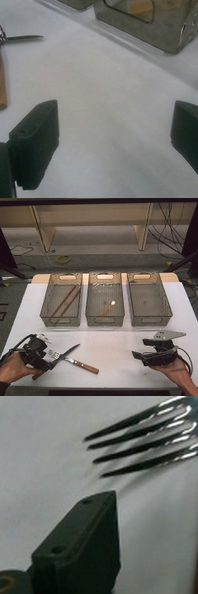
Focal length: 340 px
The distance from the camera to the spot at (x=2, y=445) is 140 mm.
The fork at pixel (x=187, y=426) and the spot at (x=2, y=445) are 70 mm apart.
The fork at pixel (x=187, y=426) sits 127 mm from the camera.
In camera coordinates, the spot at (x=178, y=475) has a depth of 129 mm.
